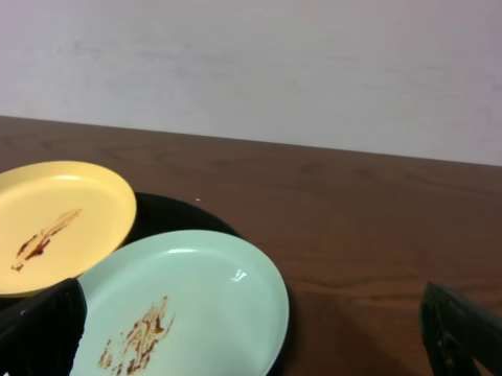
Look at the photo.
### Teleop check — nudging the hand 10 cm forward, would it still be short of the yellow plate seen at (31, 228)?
Yes.

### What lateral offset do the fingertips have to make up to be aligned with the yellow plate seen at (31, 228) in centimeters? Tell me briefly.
Just about 22.3 cm to the left.

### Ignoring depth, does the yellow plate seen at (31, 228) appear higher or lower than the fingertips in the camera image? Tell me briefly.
In the camera image, the yellow plate seen at (31, 228) appears higher than the fingertips.

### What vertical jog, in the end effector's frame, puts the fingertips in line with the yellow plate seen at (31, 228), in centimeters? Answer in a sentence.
It's 11.1 cm down.

